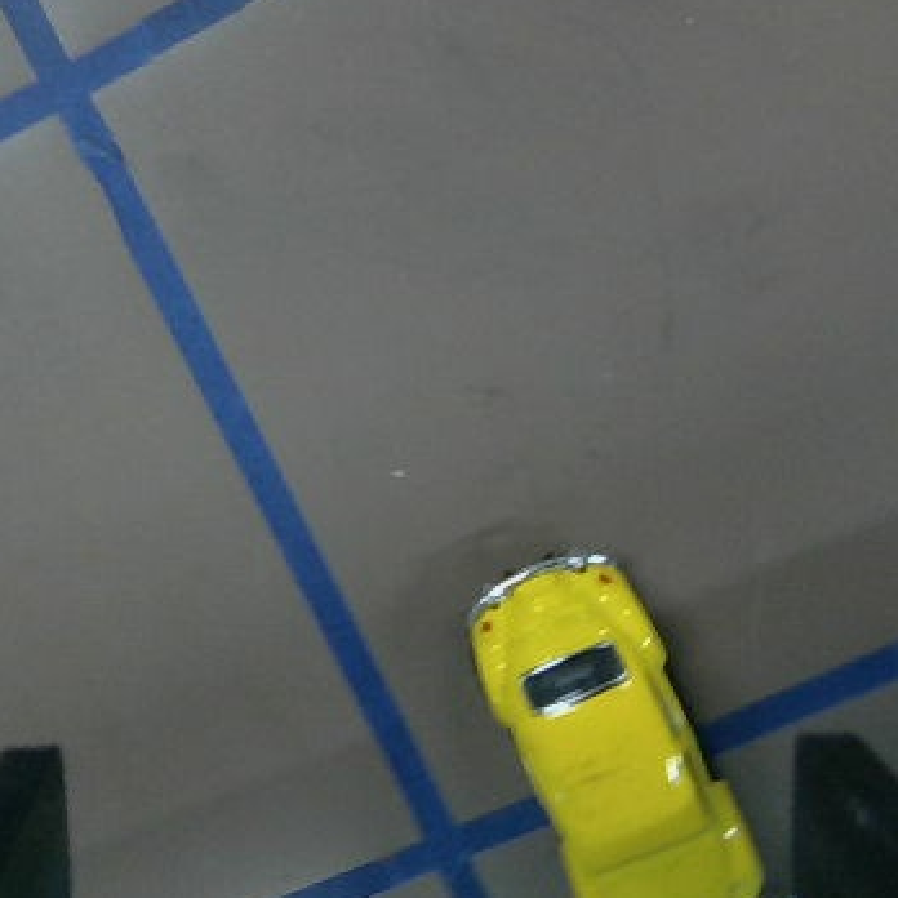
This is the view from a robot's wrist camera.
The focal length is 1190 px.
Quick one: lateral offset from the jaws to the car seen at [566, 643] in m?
Right 0.046 meters
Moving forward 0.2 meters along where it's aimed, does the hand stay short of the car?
No
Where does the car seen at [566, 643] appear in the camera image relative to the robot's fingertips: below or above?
Above
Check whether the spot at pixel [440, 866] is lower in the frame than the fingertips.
Yes
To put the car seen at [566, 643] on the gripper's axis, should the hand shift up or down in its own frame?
Down
